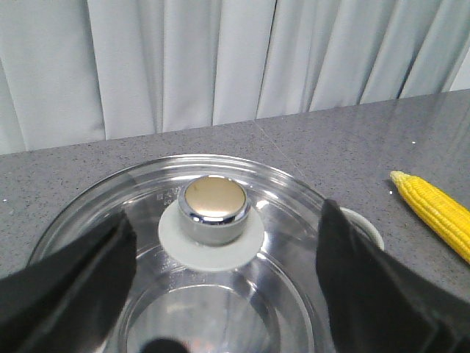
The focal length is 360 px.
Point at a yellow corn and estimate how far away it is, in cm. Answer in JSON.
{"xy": [443, 213], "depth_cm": 47.5}
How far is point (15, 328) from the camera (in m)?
0.06
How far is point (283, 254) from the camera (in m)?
0.32
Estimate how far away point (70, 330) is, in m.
0.07
